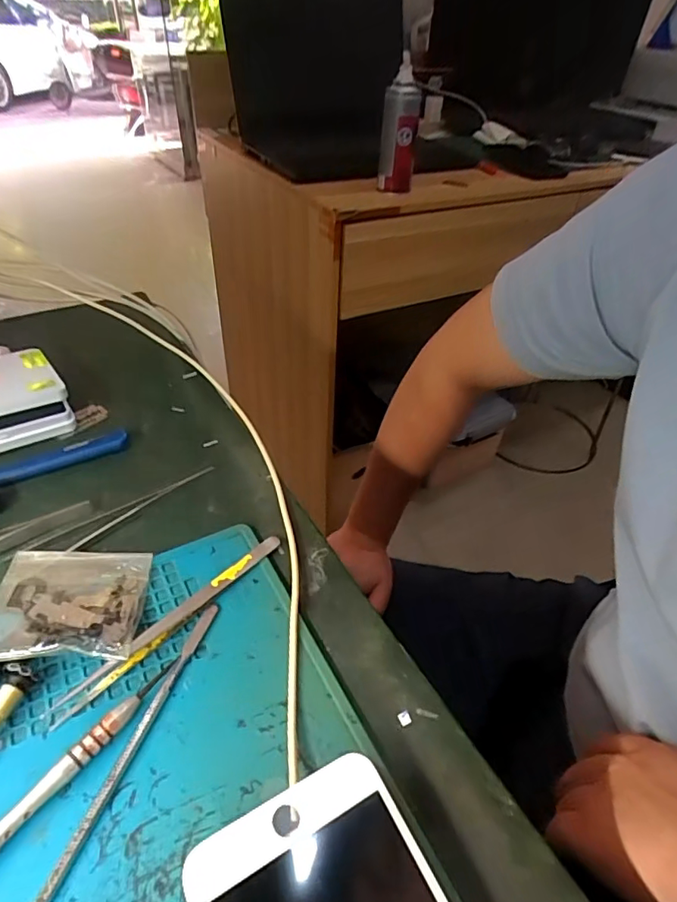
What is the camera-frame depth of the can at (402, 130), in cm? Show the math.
Edge pixels: (407, 50), (391, 193)
True size across the view ≈ 20.6 cm
Size in the image = sqrt((407 - 391)^2 + (193 - 50)^2) = 144 px
Focal length ≈ 520 px
Depth = focal length * true size / size in the image = 520 * 20.6 / 144 = 74.4 cm
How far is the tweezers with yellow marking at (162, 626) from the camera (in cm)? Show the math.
Edge pixels: (51, 719), (276, 537)
True size across the view ≈ 14.5 cm
Size in the image = sqrt((276 - 51)^2 + (719 - 537)^2) = 289 px
Depth = focal length * true size / size in the image = 520 * 14.5 / 289 = 26.1 cm
